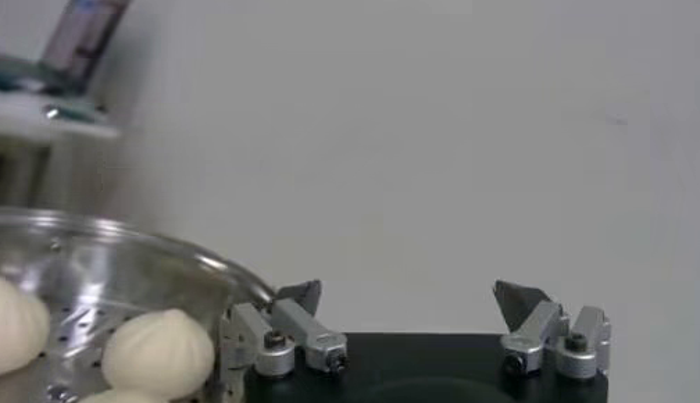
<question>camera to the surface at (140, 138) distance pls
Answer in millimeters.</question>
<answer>Maybe 1097mm.</answer>
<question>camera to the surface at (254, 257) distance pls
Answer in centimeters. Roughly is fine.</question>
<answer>The depth is 73cm.</answer>
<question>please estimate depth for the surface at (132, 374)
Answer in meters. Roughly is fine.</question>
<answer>It's roughly 0.33m from the lens.</answer>
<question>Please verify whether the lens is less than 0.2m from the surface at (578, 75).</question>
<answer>No</answer>
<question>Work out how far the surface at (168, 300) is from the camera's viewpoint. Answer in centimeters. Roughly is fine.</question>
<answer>Approximately 44cm.</answer>
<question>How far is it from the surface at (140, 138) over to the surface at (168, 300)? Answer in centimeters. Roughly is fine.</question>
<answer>~77cm</answer>
